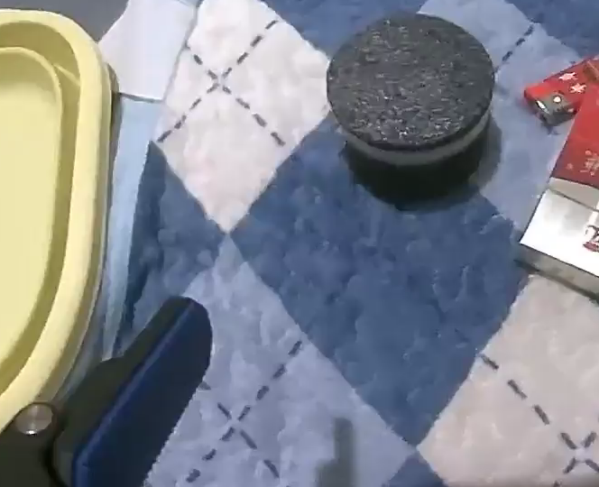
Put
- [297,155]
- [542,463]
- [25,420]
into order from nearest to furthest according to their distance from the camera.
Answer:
[25,420], [542,463], [297,155]

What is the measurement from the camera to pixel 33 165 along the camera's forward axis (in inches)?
11.69

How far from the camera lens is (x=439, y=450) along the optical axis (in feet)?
0.674

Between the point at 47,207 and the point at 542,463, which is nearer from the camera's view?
the point at 542,463

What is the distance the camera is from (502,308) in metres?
0.220

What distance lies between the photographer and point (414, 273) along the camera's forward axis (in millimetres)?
235

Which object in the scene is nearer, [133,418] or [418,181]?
[133,418]

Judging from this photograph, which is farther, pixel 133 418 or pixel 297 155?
pixel 297 155

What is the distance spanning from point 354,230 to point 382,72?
2.79 inches

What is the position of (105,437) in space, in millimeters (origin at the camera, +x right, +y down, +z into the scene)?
(-31, 30, 78)

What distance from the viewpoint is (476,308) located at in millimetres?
223

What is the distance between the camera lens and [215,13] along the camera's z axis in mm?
312

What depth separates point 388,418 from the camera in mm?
215

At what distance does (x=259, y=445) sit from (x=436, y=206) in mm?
131

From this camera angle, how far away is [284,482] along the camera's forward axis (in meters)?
0.213

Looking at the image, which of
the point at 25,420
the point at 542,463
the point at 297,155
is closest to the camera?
the point at 25,420

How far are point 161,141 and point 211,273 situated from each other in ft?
0.255

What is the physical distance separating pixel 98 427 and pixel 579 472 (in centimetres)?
18.8

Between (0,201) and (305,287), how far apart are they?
0.191m

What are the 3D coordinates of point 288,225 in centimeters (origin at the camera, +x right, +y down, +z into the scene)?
(-0.5, -0.8, 25.4)

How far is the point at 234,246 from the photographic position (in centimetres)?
25.6

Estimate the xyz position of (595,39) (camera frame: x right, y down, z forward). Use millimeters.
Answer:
(159, -110, 256)

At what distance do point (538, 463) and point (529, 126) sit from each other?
157mm
